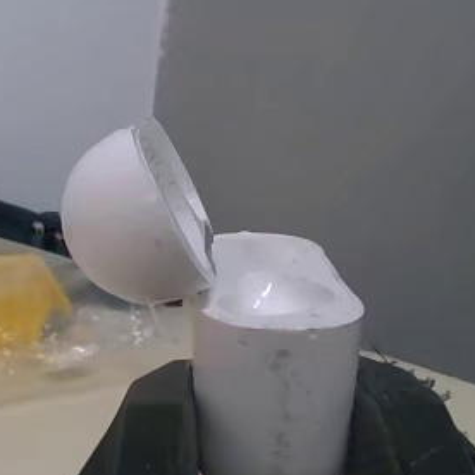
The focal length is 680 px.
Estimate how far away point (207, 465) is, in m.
0.086
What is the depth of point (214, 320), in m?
0.079
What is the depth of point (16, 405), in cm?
46.6
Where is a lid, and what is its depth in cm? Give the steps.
Position in the image: (138, 236)
Endpoints: (97, 142), (170, 300)
Apparent size = √((170 - 97)² + (300 - 142)²) = 174 px
True size ≈ 2.1 cm
Depth = focal length · true size / apparent size = 680 · 2.1 / 174 = 8.2 cm
